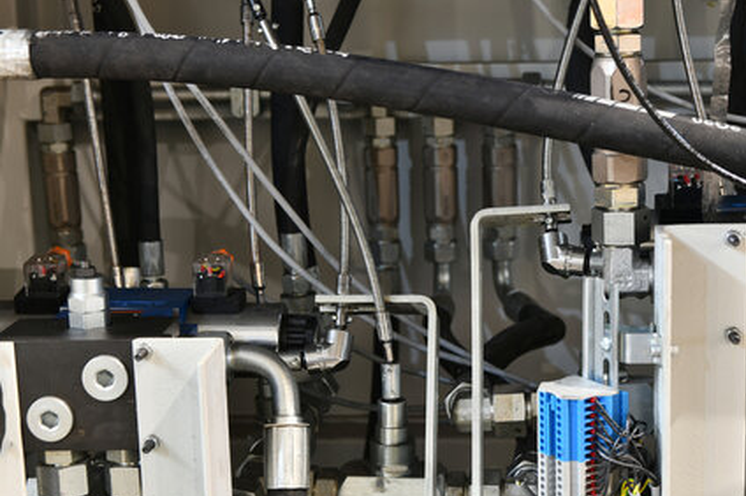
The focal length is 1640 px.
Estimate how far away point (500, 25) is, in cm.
148.8
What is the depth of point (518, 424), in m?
1.239
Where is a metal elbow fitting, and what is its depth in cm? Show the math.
Pixel: (284, 423)
Edges: (257, 347), (299, 488)
Apparent span = √((299 - 257)² + (488 - 347)²) = 147 px
Actual span ≈ 10.1 cm
Distance = focal length · actual span / apparent span = 1640 · 10.1 / 147 = 112.7 cm
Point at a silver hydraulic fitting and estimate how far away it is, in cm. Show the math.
Pixel: (87, 298)
Edges: (81, 261), (90, 328)
Apparent span = √((90 - 81)² + (328 - 261)²) = 68 px
Actual span ≈ 4.5 cm
Distance = focal length · actual span / apparent span = 1640 · 4.5 / 68 = 108.5 cm
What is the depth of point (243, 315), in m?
1.210
